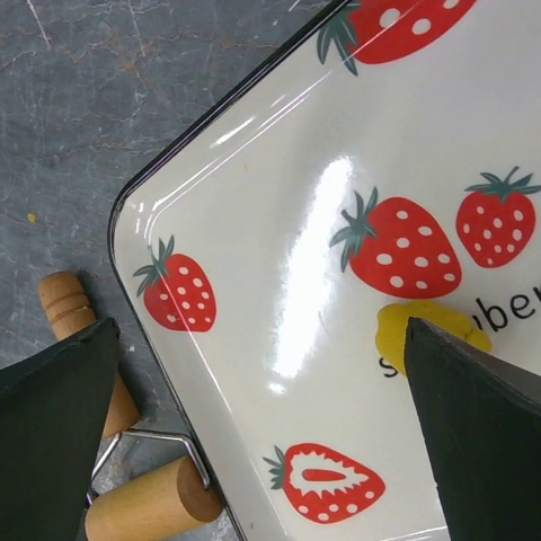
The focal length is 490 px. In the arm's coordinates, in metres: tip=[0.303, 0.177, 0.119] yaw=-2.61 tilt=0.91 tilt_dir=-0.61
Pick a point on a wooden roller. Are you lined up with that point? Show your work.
Wooden roller: at (69, 312)
Spot straight below the gripper: (365, 289)
Error right in the image ≈ -0.195 m
Error up in the image ≈ -0.024 m
Image right, in the arm's axes = (cos(yaw), sin(yaw)) = (cos(-2.61), sin(-2.61)) = (-0.862, -0.507)
Image up, in the arm's axes = (-sin(yaw), cos(yaw)) = (0.507, -0.862)
Move = error right × image right + error up × image up = -0.195 × (-0.862, -0.507) + (-0.024) × (0.507, -0.862) = (0.156, 0.120) m
Goal = tip + move = (0.303, 0.177) + (0.156, 0.120) = (0.459, 0.297) m
Distance to move = √(0.156² + 0.120²) = 0.197 m
Lined up (within 0.02 m)? 0.197 ≥ 0.02, so no
